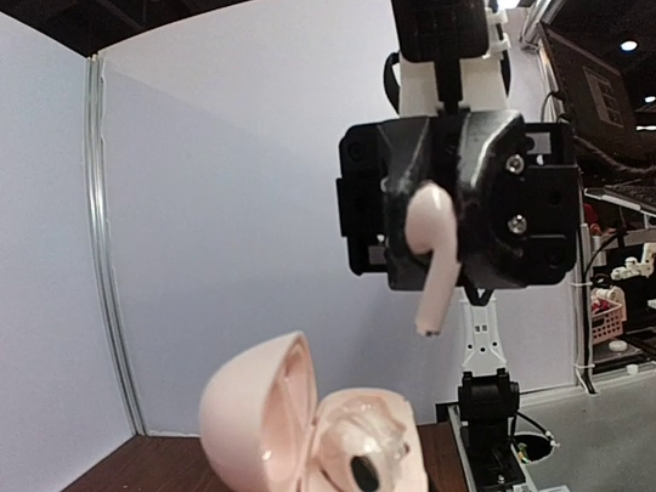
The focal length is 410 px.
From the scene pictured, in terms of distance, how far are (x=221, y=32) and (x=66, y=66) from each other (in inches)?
15.43

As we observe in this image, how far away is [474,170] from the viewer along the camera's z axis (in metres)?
0.088

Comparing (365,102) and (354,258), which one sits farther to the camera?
(365,102)

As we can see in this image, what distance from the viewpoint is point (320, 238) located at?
2.623ft

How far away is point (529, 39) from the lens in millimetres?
675

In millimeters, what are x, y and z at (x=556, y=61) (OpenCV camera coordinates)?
(371, -315, 559)

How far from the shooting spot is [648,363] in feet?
2.268

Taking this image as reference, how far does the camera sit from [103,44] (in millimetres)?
2910

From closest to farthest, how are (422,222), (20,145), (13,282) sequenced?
(422,222) → (13,282) → (20,145)

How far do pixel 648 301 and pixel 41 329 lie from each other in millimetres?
1655

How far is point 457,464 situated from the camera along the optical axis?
0.539 metres

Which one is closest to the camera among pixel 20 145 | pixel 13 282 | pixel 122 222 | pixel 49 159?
pixel 13 282

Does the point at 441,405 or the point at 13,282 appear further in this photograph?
the point at 441,405

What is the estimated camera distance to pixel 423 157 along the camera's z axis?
112mm

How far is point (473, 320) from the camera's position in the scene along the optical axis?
51.6cm

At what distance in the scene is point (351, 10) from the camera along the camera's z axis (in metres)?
0.793

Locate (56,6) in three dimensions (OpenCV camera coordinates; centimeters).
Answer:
(-210.3, -185.9, 232.5)

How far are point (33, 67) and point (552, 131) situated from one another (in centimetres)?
97.3

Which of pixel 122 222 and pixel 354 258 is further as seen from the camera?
pixel 122 222

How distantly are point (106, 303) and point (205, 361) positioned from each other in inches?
11.13

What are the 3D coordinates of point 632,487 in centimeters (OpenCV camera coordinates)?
(38.0, 30.0, 34.8)

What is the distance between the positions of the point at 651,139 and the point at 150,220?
5802 mm

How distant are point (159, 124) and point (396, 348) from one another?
2.344 feet
